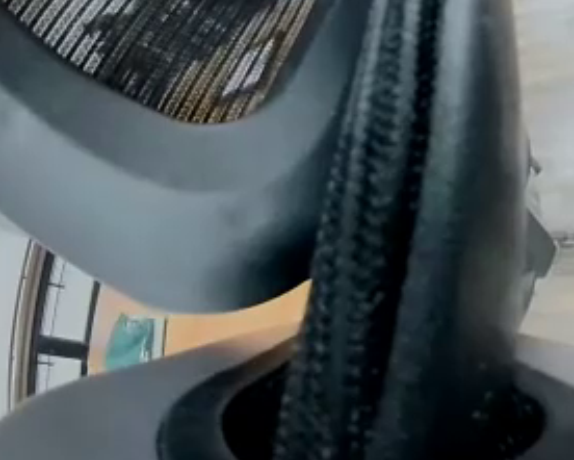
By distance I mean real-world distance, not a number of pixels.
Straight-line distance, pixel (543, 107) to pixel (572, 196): 35.9 cm.
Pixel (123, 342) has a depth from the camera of 61.8 cm.
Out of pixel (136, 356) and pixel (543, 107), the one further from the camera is pixel (543, 107).
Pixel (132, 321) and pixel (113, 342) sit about 5.7 cm from each other.
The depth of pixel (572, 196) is 71.0 cm.
